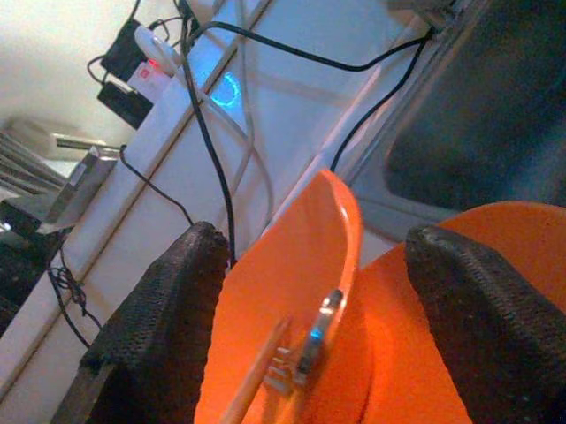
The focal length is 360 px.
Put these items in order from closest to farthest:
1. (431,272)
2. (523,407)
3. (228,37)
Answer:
(523,407), (431,272), (228,37)

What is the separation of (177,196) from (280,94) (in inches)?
7.24

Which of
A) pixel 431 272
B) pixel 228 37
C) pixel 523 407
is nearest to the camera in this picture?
pixel 523 407

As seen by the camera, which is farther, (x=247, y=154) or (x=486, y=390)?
(x=247, y=154)

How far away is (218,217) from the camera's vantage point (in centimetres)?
46.2

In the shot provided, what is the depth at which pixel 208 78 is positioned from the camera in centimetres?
42.9

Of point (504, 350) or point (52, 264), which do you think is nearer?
point (504, 350)

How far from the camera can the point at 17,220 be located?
0.479 meters

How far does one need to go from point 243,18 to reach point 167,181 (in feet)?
0.712

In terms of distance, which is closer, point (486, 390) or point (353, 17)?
point (486, 390)

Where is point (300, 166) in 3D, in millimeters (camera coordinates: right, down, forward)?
(20, -64, 473)

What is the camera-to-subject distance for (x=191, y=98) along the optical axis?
395 millimetres

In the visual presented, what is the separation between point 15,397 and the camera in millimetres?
492

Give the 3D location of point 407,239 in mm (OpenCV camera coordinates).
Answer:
(34, 7, 100)

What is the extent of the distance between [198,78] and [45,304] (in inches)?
13.95

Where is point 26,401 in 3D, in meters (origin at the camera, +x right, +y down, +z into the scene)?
(-0.358, 0.258, 0.492)

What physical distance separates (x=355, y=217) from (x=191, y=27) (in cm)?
40.5

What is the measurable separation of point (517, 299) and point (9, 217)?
590 mm

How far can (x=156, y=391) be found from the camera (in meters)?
0.061

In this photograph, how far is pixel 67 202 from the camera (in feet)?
1.320

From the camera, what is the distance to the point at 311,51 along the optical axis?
17.38 inches

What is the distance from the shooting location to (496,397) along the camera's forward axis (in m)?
0.066

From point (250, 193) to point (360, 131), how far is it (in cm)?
16.4
